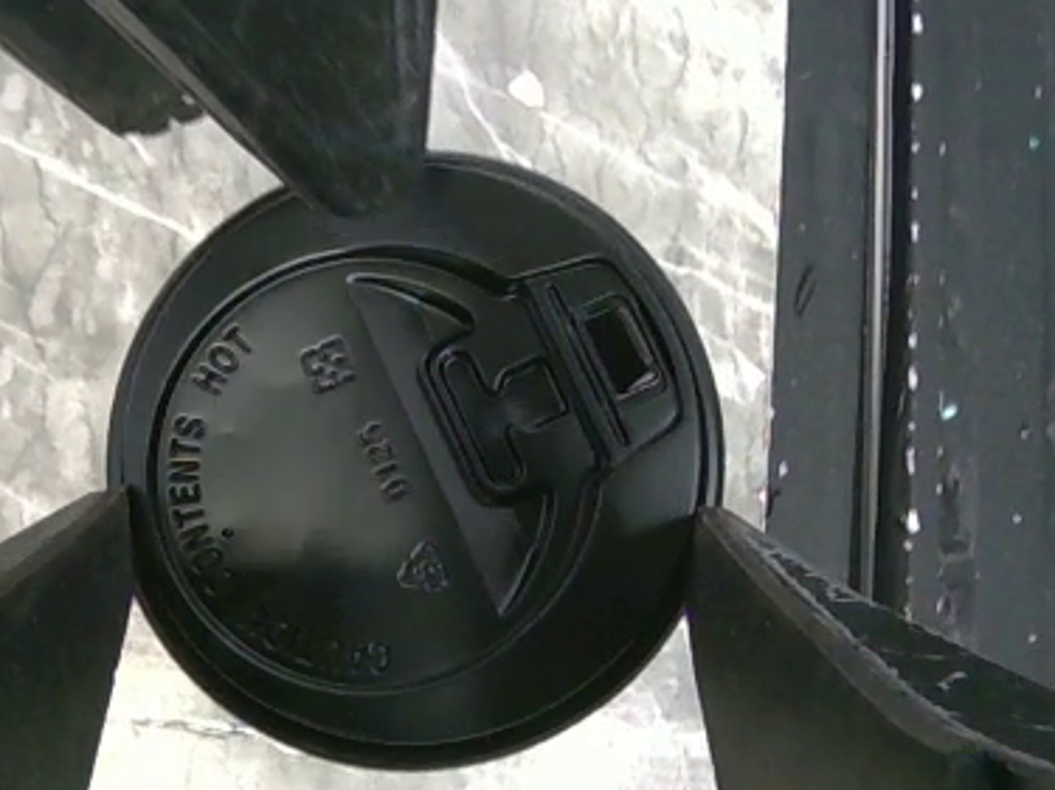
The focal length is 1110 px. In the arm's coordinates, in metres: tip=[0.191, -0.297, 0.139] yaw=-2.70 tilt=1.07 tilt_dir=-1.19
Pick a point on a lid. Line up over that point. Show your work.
Lid: at (417, 434)
Where the gripper would land: (411, 531)
Gap right in the image ≈ 0.002 m
Gap up in the image ≈ 0.013 m
Image right, in the arm's axes = (cos(yaw), sin(yaw)) = (cos(-2.70), sin(-2.70)) = (-0.904, -0.427)
Image up, in the arm's axes = (-sin(yaw), cos(yaw)) = (0.427, -0.904)
Move = gap right × image right + gap up × image up = 0.002 × (-0.904, -0.427) + 0.013 × (0.427, -0.904) = (0.004, -0.013) m
Goal = tip + move = (0.191, -0.297) + (0.004, -0.013) = (0.195, -0.310) m
Length of the move = √(0.004² + (-0.013)²) = 0.014 m
Lined up already (within 0.02 m)? 0.014 < 0.02, so yes
